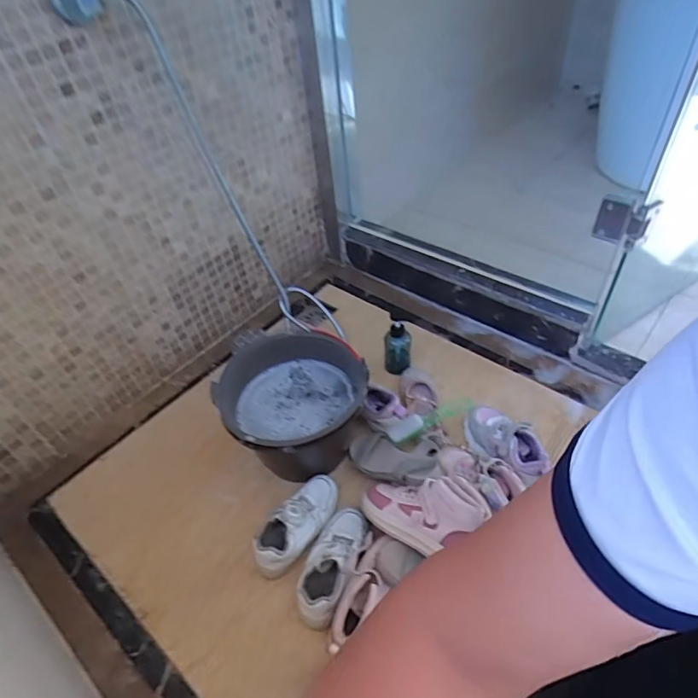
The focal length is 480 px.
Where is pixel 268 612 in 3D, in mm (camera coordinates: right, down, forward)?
(-137, 448, 812)

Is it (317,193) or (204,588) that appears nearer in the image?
(204,588)

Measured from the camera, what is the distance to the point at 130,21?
789 millimetres

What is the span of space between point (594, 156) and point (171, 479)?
1.502 meters

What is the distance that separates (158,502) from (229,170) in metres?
0.749

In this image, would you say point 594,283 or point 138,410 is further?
point 594,283

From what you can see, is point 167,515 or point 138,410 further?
point 138,410

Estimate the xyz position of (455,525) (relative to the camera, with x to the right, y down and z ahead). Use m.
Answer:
(0.170, 0.281, 0.762)

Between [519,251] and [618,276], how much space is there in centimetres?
39.1

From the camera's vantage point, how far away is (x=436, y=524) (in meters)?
0.774

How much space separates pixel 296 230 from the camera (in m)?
1.389

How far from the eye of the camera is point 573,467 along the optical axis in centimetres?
22.8

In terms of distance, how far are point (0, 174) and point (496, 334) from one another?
1.074 m

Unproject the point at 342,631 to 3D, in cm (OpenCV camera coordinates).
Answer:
(-0.9, 40.7, 68.8)

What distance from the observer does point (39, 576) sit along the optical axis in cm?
90.5

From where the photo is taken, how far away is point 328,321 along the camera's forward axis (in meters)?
1.316

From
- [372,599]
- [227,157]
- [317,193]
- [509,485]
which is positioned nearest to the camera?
[372,599]

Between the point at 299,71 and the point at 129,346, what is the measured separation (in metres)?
0.768

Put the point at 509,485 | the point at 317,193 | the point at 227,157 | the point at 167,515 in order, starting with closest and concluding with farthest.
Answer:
1. the point at 509,485
2. the point at 167,515
3. the point at 227,157
4. the point at 317,193

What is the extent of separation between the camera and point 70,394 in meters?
1.042

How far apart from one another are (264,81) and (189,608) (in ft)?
3.560

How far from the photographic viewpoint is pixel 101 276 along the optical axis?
3.215 feet

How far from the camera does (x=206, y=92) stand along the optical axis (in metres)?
0.979
